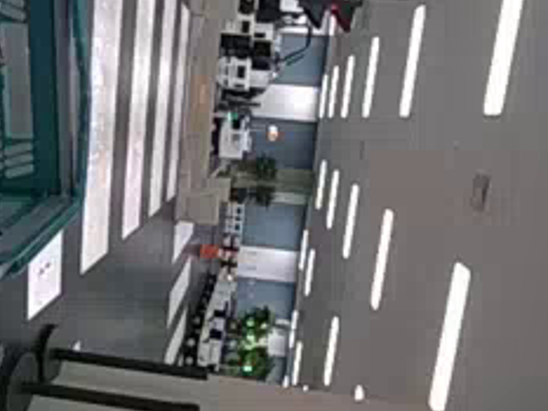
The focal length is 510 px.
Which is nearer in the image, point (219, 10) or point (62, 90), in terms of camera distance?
point (62, 90)

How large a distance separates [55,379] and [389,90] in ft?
19.145

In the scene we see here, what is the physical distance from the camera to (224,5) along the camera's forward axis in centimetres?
632.7

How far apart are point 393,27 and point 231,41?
2786mm

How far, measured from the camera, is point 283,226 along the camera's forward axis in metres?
14.218

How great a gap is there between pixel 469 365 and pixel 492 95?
1.981 m

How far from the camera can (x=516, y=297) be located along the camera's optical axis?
11.165 ft

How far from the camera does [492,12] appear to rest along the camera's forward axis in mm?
4285

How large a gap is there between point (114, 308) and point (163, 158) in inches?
74.30

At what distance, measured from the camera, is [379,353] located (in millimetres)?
6226

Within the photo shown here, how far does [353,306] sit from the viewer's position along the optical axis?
25.569 feet

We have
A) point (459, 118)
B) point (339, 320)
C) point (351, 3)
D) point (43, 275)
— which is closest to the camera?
point (43, 275)

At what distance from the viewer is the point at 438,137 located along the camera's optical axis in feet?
16.945

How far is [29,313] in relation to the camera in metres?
2.353

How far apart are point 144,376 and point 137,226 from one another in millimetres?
1792

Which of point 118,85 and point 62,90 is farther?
point 118,85

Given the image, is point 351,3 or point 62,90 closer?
point 62,90

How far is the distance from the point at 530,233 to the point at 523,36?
4.517 ft

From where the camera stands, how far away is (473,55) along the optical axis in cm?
452.0

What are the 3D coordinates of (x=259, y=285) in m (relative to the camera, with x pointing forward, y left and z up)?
(14.350, 0.458, -2.229)

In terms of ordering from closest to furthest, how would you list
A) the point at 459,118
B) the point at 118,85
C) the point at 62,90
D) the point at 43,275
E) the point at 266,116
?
the point at 62,90 < the point at 43,275 < the point at 118,85 < the point at 459,118 < the point at 266,116

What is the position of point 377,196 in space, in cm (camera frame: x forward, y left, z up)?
(726.7, -135.9, 12.9)

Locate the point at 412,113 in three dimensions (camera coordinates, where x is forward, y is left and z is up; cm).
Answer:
(605.9, -151.7, 103.5)
